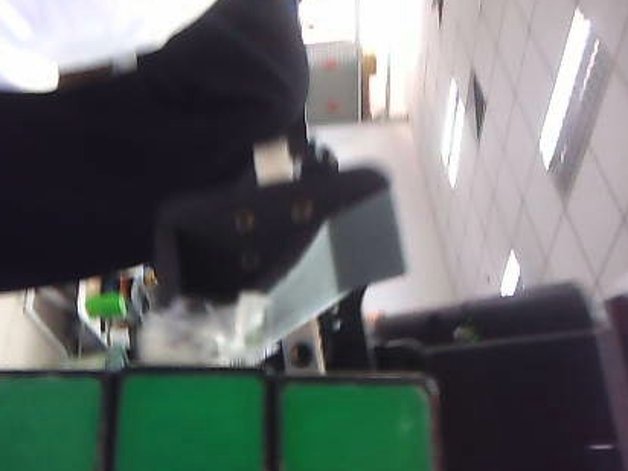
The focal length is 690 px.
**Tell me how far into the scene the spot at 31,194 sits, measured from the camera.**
Around 0.611 metres

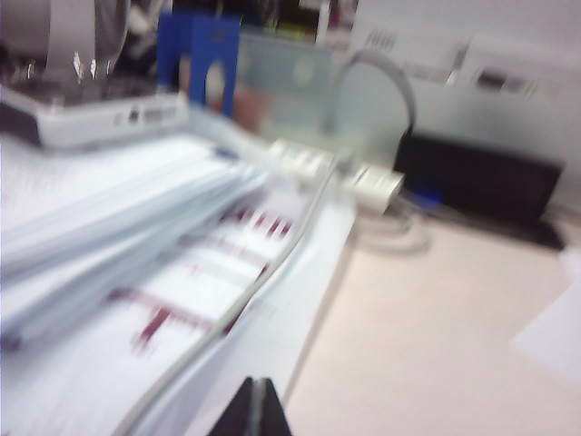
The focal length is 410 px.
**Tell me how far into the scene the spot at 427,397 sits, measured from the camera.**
Around 0.304 metres

